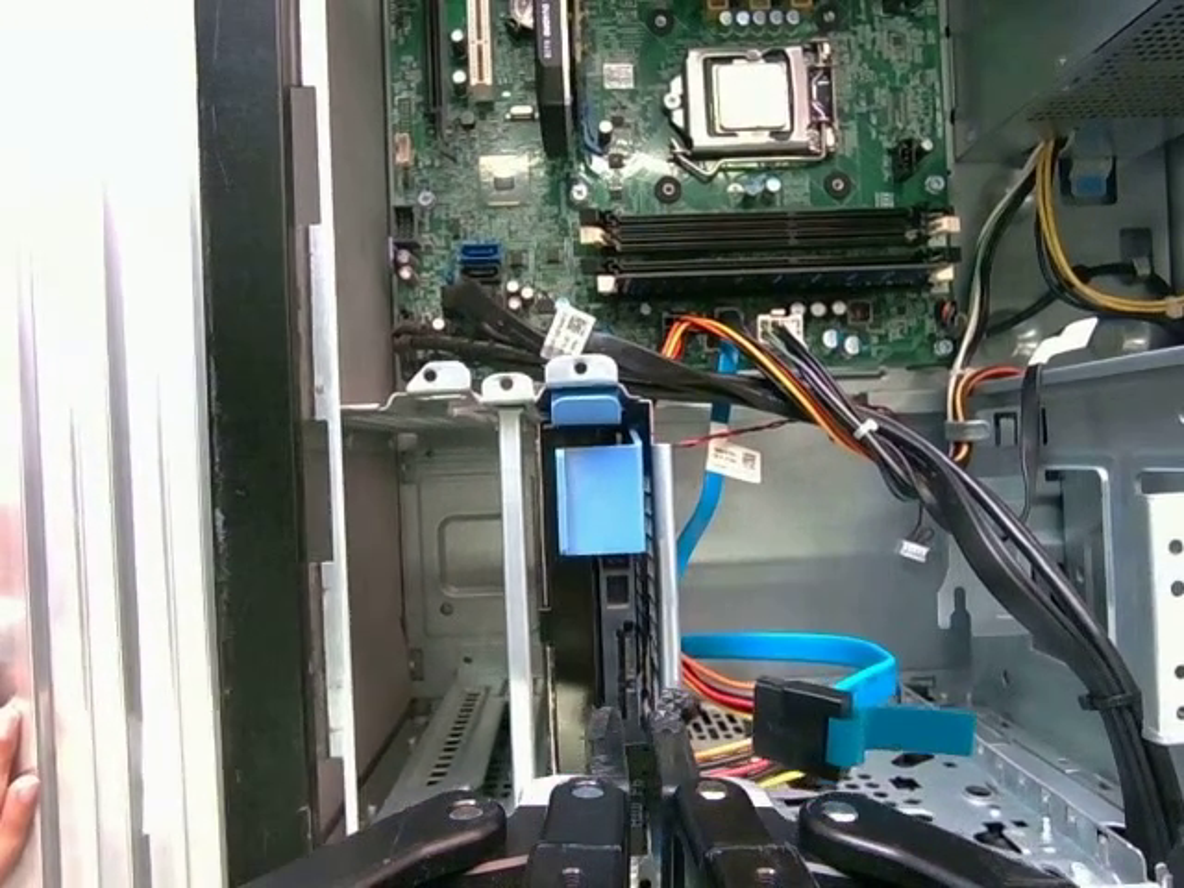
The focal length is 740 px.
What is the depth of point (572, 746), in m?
0.181
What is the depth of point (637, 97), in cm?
31.9
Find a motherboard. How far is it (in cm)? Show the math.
Location: (631, 161)
Edges: (391, 185), (946, 185)
Span in the image = 946 − 391 = 555 px
Real span ≈ 24.3 cm
Depth = focal length × real span / span in the image = 740 × 24.3 / 555 = 32.4 cm
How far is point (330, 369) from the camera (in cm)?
16.5
